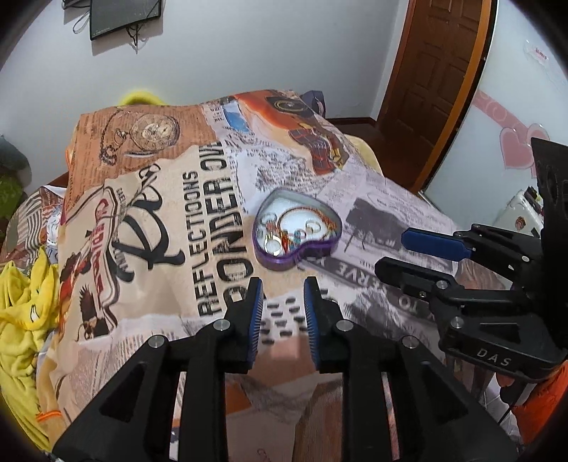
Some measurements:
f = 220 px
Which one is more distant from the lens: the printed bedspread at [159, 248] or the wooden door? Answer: the wooden door
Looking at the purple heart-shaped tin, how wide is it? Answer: about 9.7cm
